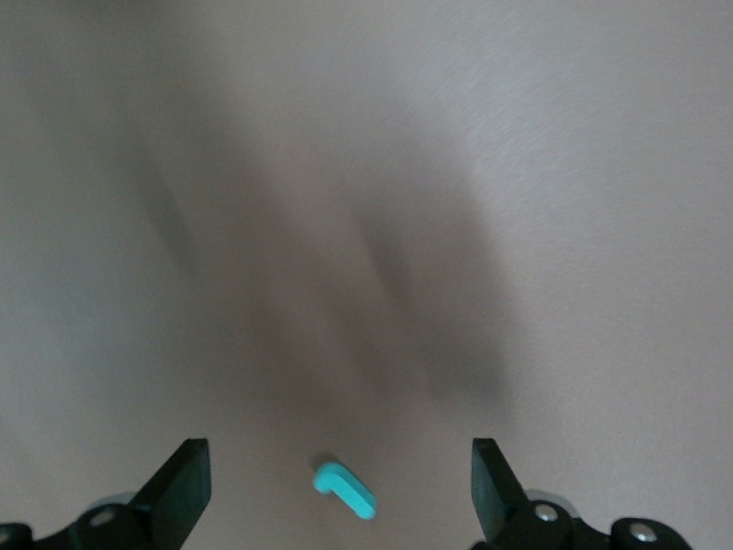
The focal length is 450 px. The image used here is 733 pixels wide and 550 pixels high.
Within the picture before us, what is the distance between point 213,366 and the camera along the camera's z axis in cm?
22.0

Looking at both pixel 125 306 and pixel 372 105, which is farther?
pixel 125 306

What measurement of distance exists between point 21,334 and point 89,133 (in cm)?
11.5

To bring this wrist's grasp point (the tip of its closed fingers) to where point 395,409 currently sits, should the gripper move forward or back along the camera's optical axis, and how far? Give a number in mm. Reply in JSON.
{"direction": "forward", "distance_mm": 48}

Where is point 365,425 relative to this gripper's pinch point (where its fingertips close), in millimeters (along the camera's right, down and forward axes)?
(8, 9, 52)

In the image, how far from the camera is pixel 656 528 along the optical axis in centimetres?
9.4

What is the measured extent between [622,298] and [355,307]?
114 millimetres

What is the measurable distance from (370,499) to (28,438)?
195 mm

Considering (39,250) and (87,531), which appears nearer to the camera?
(87,531)

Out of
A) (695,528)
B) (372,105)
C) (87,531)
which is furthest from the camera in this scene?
(695,528)

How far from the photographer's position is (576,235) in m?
0.18

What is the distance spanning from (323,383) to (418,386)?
46mm

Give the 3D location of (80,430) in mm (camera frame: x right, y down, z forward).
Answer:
(-159, 82, 241)

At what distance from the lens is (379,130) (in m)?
0.18

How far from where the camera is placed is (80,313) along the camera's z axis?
225 millimetres

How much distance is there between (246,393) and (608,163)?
193mm

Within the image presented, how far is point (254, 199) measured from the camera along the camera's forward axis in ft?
0.65

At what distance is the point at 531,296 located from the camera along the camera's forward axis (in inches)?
7.52

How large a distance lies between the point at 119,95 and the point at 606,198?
0.21 metres

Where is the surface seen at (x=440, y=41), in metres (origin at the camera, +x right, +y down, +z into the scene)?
(0.028, -0.094, 0.174)

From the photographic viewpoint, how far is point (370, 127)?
0.18 meters

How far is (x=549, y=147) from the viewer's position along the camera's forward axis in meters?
0.18

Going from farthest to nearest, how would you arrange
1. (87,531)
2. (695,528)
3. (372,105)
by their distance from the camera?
(695,528) > (372,105) > (87,531)

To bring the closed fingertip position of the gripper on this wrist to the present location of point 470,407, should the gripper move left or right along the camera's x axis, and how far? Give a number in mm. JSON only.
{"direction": "right", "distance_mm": 57}

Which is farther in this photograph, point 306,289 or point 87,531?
point 306,289

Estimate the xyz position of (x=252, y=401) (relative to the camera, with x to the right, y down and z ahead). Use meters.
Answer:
(-0.059, 0.061, 0.222)

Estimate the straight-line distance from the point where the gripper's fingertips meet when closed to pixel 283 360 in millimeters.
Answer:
64
